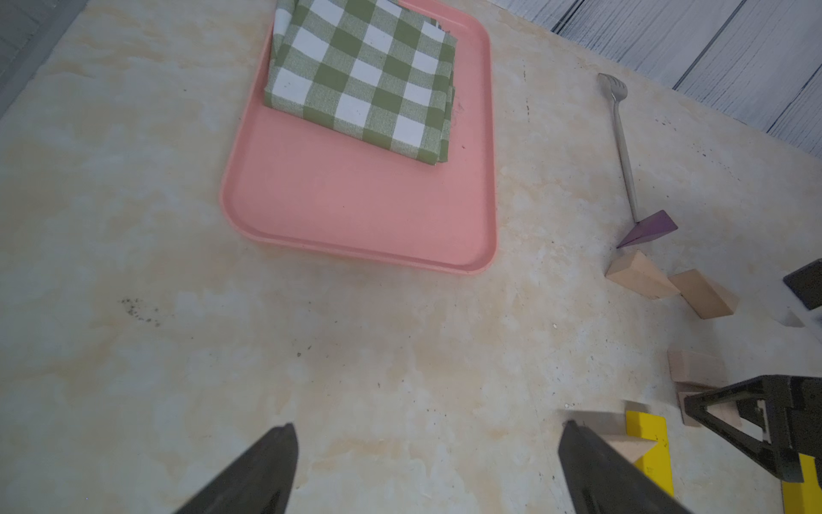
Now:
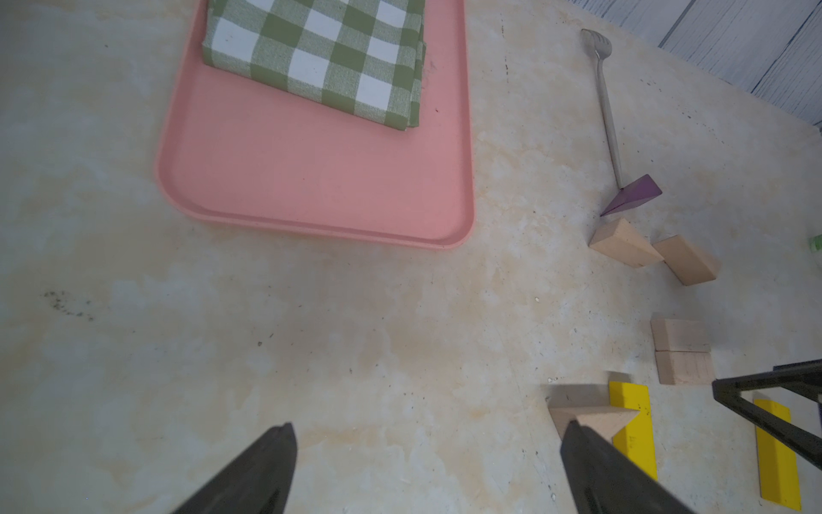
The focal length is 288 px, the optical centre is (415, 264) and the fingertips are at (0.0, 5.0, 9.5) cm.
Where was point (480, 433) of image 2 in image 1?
[498, 453]
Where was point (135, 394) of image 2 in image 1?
[189, 394]
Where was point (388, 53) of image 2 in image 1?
[421, 97]
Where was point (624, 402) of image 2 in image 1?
[641, 432]
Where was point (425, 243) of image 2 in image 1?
[450, 268]
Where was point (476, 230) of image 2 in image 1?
[498, 257]
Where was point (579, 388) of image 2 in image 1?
[595, 415]
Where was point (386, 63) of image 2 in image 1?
[420, 105]
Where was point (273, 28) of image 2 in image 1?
[324, 75]
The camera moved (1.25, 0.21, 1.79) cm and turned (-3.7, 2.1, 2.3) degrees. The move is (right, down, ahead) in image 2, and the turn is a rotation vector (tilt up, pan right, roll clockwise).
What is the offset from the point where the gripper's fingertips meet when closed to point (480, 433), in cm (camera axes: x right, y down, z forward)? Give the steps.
Match in image 1: (498, 453)
Lens distortion: small
Corrected for the turn = (498, 453) rotated by (3.7, -2.1, -2.3) degrees = (491, 423)
Shift in x = 491 - 480 = 11 px
Pixels from centre = 491 - 415 = 76 px
Depth = (focal length · move right - pixels from centre · move ahead) / shift = (288 · 1.25 - 76 · 1.79) / 11 = (360 - 136.04) / 11 = 223.96 / 11 = 20.4 cm
Right of the camera ≈ 4.5 cm
Down from the camera ≈ 11.1 cm
Offset = (right, down, depth) - fingertips = (4.5, 11.1, 20.4) - (0.0, 5.0, 9.5) = (4.5, 6.1, 10.9) cm
Between the fingers? no
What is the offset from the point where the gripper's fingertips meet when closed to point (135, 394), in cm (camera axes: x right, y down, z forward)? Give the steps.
Match in image 1: (189, 394)
Lens distortion: small
Corrected for the turn = (189, 394) rotated by (3.7, -2.1, -2.3) degrees = (183, 385)
Shift in x = 183 - 135 = 48 px
Pixels from centre = 183 - 415 = -232 px
Depth = (focal length · move right - pixels from centre · move ahead) / shift = (288 · 1.25 - (-232) · 1.79) / 48 = (360 - (-415.28)) / 48 = 775.28 / 48 = 16.2 cm
Right of the camera ≈ -15.9 cm
Down from the camera ≈ 6.8 cm
Offset = (right, down, depth) - fingertips = (-15.9, 6.8, 16.2) - (0.0, 5.0, 9.5) = (-15.9, 1.8, 6.7) cm
Between the fingers? no
